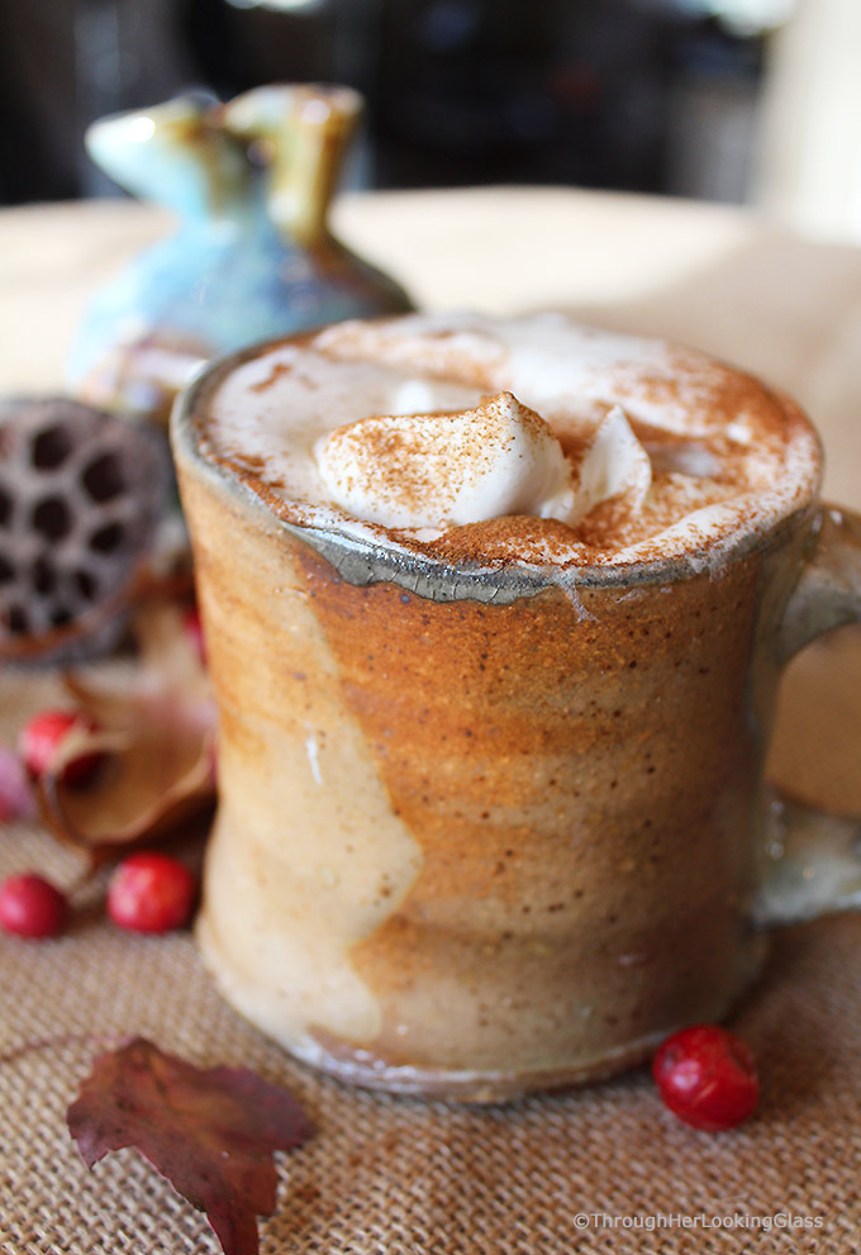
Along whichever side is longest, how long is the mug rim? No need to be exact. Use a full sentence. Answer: From one end to the other, the mug rim is roughly 8 centimeters.
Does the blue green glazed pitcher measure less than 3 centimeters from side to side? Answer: No.
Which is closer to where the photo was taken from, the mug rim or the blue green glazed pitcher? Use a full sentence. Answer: Between the mug rim and the blue green glazed pitcher, the one that comes first in depth is the mug rim.
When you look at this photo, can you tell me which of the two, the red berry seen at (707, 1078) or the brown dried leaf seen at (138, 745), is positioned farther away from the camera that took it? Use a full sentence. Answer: Ranking the red berry seen at (707, 1078) and the brown dried leaf seen at (138, 745) by depth, the farther comes out as the brown dried leaf.
